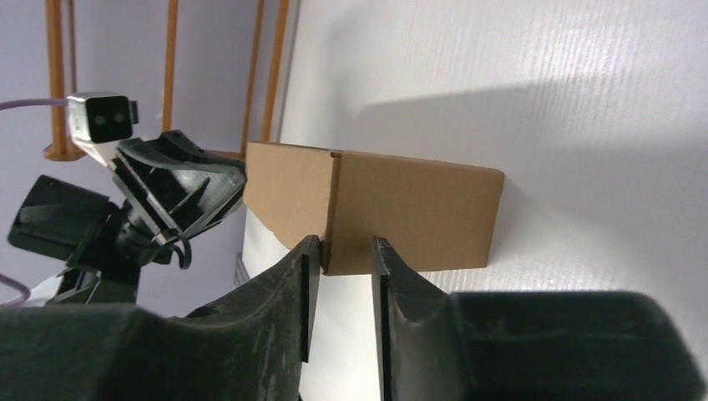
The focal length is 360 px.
I need to know: is the spot at pixel 597,129 nearer the camera than the spot at pixel 462,108 is? Format: JSON -> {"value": true}
What distance is there between the spot at pixel 558,90 and the spot at pixel 597,129 in inches? Format: JSON -> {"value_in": 1.0}
How far back from the lens is the spot at pixel 361,215 in inches? Format: JSON -> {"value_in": 5.7}
How far back from the lens is the spot at pixel 558,202 in inches? Format: JSON -> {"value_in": 6.1}
Compare the depth of the spot at pixel 558,90 and the spot at pixel 31,231; which is closer to the camera? Format: JSON -> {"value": "spot at pixel 558,90"}
In this picture, how far from the camera is the spot at pixel 554,279 in inches? Format: JSON -> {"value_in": 6.1}
